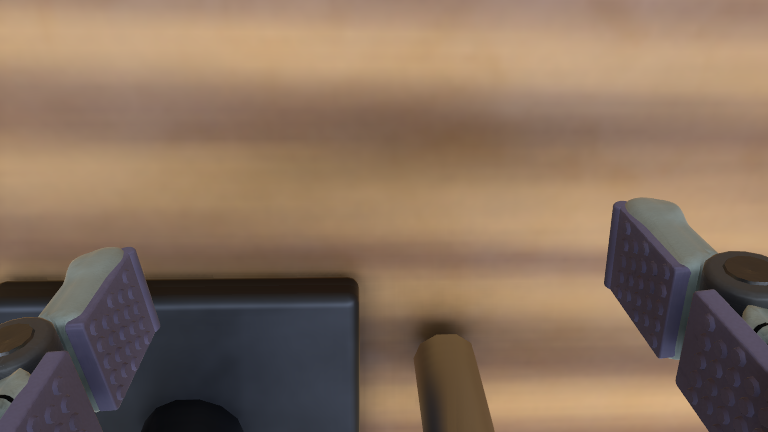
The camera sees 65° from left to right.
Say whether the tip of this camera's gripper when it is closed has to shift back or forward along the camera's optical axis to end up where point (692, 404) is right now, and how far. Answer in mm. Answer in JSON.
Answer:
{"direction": "back", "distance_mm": 31}

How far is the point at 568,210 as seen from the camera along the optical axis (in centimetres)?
19.7

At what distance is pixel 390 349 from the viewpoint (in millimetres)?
222

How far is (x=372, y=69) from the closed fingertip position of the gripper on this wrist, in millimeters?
62

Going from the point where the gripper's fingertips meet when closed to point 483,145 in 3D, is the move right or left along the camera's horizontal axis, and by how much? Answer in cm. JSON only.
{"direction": "right", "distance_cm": 3.2}

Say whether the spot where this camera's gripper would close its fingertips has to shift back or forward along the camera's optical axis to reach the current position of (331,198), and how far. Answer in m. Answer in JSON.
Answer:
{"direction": "forward", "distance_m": 0.052}

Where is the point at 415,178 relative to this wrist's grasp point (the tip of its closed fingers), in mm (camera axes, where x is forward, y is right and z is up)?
(50, 11, 23)

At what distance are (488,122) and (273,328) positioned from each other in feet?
0.312

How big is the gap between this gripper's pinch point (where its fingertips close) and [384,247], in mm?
61

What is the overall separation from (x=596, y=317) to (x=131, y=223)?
0.165 metres

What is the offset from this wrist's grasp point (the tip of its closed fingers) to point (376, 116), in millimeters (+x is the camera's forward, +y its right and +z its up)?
(39, -1, 41)

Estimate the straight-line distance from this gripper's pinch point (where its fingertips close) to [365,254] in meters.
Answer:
0.063

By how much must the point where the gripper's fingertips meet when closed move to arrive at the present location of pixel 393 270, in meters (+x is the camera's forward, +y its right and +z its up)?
(0.066, 0.005, -0.008)

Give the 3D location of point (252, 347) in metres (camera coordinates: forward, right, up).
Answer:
(0.200, -0.044, -0.044)

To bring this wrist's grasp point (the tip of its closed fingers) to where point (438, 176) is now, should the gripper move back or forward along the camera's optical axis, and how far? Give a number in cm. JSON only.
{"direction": "forward", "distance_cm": 5.0}

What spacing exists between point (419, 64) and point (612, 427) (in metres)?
0.173

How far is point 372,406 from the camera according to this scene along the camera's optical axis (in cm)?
23.6

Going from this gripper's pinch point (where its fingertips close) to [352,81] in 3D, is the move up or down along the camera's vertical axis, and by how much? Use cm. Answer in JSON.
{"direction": "up", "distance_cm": 5.0}

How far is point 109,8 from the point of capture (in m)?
0.161

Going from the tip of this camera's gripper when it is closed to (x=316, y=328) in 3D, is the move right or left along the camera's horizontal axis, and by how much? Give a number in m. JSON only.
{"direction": "left", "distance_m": 0.021}
